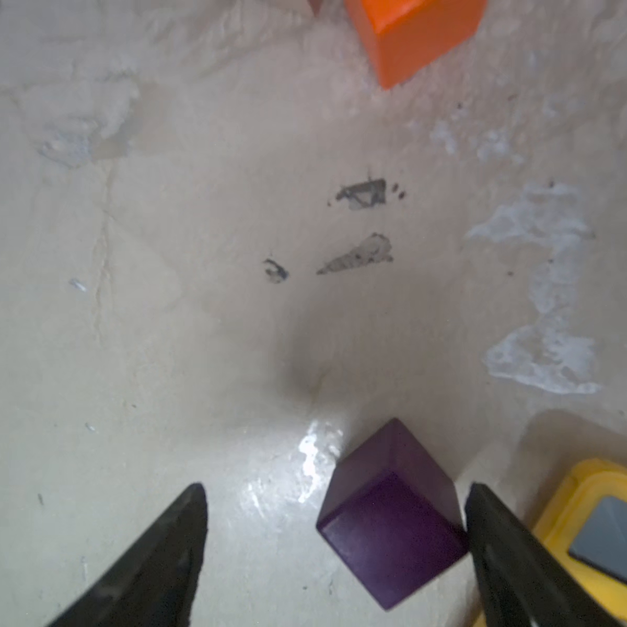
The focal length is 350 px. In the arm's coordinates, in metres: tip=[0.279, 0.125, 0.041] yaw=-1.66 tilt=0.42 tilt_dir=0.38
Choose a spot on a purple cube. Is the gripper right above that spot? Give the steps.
Purple cube: pixel (391, 509)
Going straight down, the gripper lands at: (339, 512)
Error right in the picture ≈ 0.014 m
Error up in the picture ≈ 0.002 m
Picture right, in the arm's axes = (cos(yaw), sin(yaw)) = (cos(-1.66), sin(-1.66)) = (-0.089, -0.996)
Picture up, in the arm's axes = (-sin(yaw), cos(yaw)) = (0.996, -0.089)
Move = error right × picture right + error up × picture up = 0.014 × (-0.089, -0.996) + 0.002 × (0.996, -0.089) = (0.001, -0.014) m
Target = tip + move = (0.279, 0.125) + (0.001, -0.014) = (0.280, 0.111) m
Distance to move = √(0.001² + (-0.014)²) = 0.014 m
Lined up (within 0.02 m)? 0.014 < 0.02, so yes
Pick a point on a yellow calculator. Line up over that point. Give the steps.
Yellow calculator: pixel (562, 489)
Going straight down, the gripper lands at: (339, 512)
Error right in the picture ≈ 0.062 m
Error up in the picture ≈ 0.003 m
Picture right, in the arm's axes = (cos(yaw), sin(yaw)) = (cos(-1.66), sin(-1.66)) = (-0.089, -0.996)
Picture up, in the arm's axes = (-sin(yaw), cos(yaw)) = (0.996, -0.089)
Move = error right × picture right + error up × picture up = 0.062 × (-0.089, -0.996) + 0.003 × (0.996, -0.089) = (-0.003, -0.062) m
Target = tip + move = (0.279, 0.125) + (-0.003, -0.062) = (0.276, 0.063) m
Distance to move = √((-0.003)² + (-0.062)²) = 0.062 m
Already lined up (within 0.02 m)? 0.062 ≥ 0.02, so no
